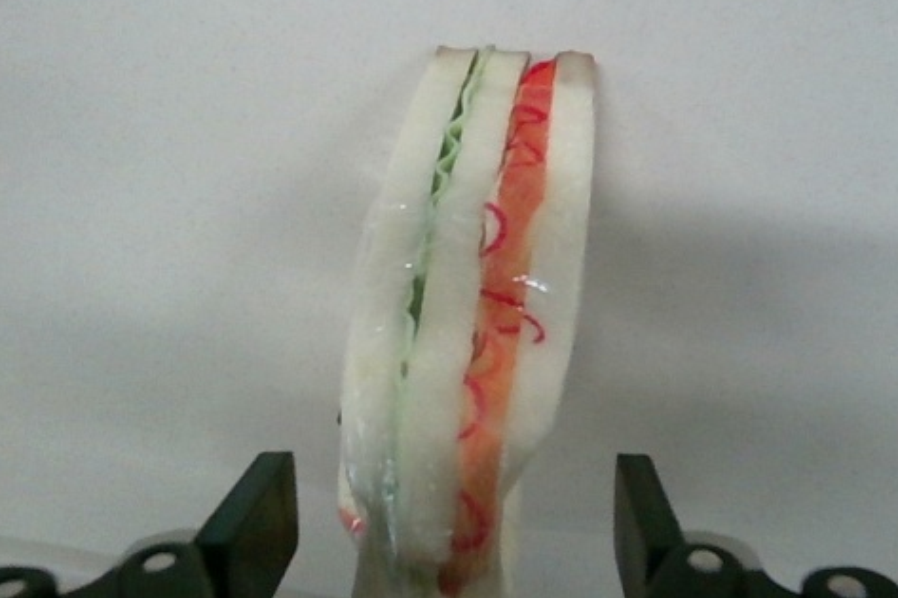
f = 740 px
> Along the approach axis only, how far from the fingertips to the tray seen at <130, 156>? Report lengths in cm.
About 7.1 centimetres, forward only.
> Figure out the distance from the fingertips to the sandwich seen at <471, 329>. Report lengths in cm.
3.9 centimetres.
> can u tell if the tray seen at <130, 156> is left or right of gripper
Easy: left.
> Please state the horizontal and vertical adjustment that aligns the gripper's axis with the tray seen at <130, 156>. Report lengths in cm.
It's 10.4 centimetres left and 6.8 centimetres up in the gripper's frame.
